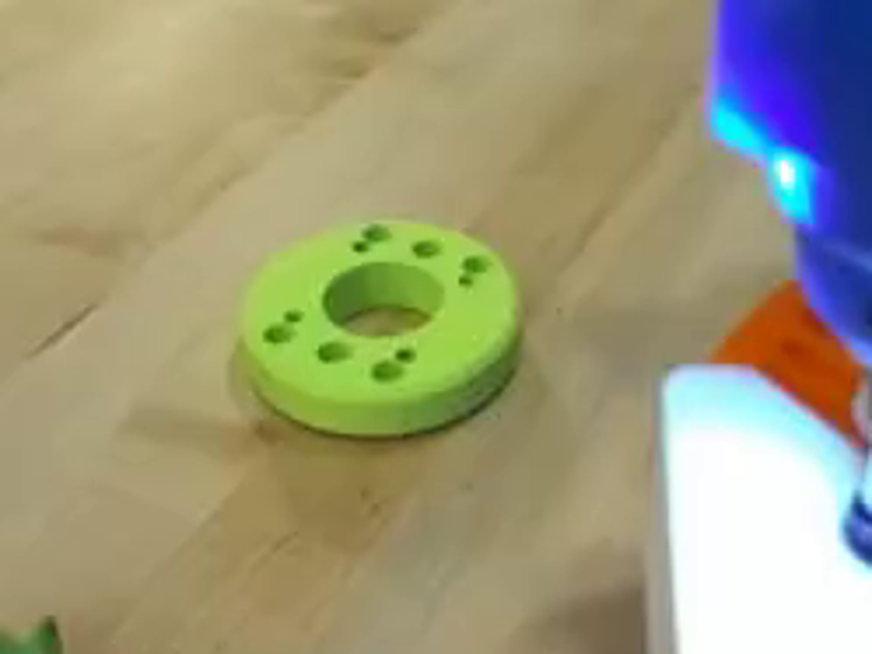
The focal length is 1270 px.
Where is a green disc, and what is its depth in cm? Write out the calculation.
Pixel: (376, 351)
Opposite edges: (236, 328), (516, 328)
Span in the image = 516 - 236 = 280 px
Actual span ≈ 8.7 cm
Depth = focal length · actual span / span in the image = 1270 · 8.7 / 280 = 39.5 cm
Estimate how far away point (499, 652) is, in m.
0.329
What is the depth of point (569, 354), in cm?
42.2
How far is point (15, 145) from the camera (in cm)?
50.7
